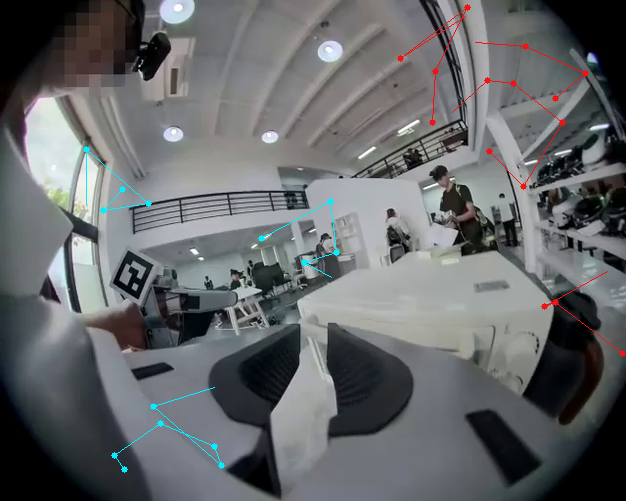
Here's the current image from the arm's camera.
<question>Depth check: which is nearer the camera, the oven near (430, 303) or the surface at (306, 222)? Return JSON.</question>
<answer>{"estimate": "oven near (430, 303)"}</answer>
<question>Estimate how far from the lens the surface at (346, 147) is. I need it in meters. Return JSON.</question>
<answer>{"estimate_m": 6.38}</answer>
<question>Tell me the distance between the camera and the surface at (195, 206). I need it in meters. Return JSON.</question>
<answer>{"estimate_m": 3.49}</answer>
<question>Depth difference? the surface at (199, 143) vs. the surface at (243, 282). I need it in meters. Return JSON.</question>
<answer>{"estimate_m": 0.91}</answer>
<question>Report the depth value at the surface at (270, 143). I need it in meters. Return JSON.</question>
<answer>{"estimate_m": 4.99}</answer>
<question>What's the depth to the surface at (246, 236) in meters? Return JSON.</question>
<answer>{"estimate_m": 5.08}</answer>
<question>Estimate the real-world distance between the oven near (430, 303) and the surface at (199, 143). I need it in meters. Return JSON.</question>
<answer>{"estimate_m": 6.25}</answer>
